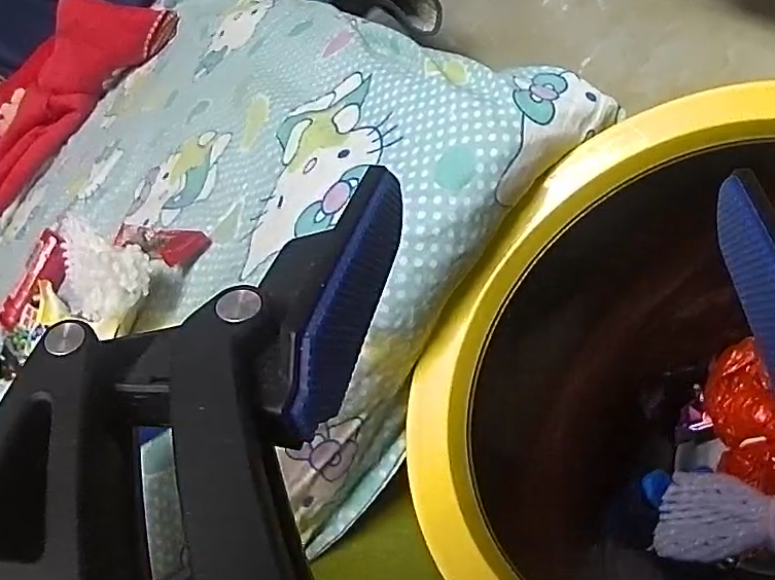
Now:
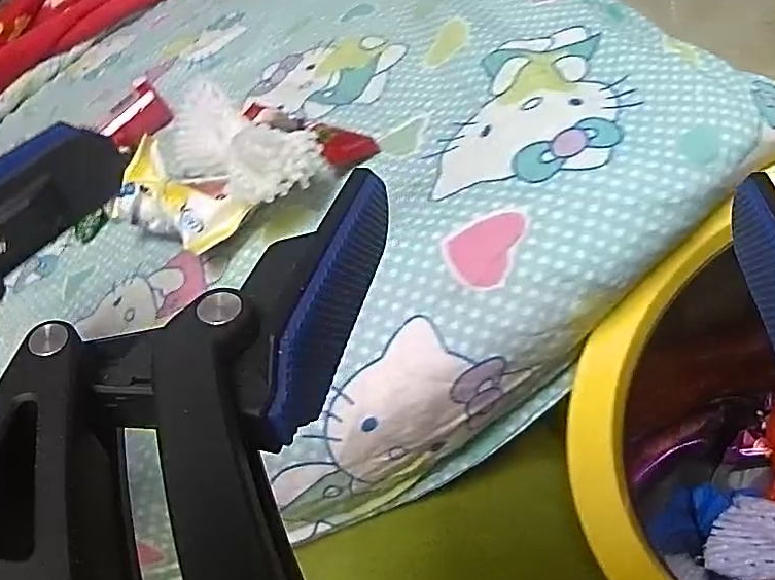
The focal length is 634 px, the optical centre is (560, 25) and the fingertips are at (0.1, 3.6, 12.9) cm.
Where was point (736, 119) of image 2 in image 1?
[491, 130]
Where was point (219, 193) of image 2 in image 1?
[91, 316]
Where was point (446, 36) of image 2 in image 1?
[253, 116]
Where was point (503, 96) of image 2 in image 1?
[291, 163]
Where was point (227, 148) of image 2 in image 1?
[89, 277]
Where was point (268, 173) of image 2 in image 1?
[109, 291]
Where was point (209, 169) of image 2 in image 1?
[83, 298]
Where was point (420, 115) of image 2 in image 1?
[239, 199]
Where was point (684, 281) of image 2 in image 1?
[501, 304]
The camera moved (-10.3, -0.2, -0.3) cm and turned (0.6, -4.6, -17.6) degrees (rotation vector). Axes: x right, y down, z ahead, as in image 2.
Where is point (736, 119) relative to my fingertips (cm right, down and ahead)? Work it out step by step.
Same point in image 1: (491, 130)
Lens distortion: small
Corrected for the turn = (491, 130) rotated by (-0.6, 4.6, 17.6) degrees = (512, 118)
Parallax in x = 512 - 736 = -224 px
Pixels from centre = 512 - 560 = -48 px
Depth = (focal length · move right - pixels from centre · move ahead) / parallax = (634 · (-10.3) - (-48) · (-0.3)) / (-224) = (-6530.2 - 14.4) / (-224) = -6544.6 / (-224) = 29.2 cm
Right of the camera ≈ 8.4 cm
Down from the camera ≈ 4.5 cm
Offset = (right, down, depth) - fingertips = (8.4, 4.5, 29.2) - (0.1, 3.6, 12.9) = (8.3, 0.9, 16.3) cm
Between the fingers? no
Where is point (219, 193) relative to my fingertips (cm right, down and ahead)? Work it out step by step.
Same point in image 1: (91, 316)
Lens distortion: too large to triangulate
Depth ≈ 27.4 cm
Right of the camera ≈ -16.9 cm
Down from the camera ≈ 8.4 cm
Offset = (right, down, depth) - fingertips = (-16.9, 8.4, 27.4) - (0.1, 3.6, 12.9) = (-17.0, 4.8, 14.5) cm
Between the fingers? no
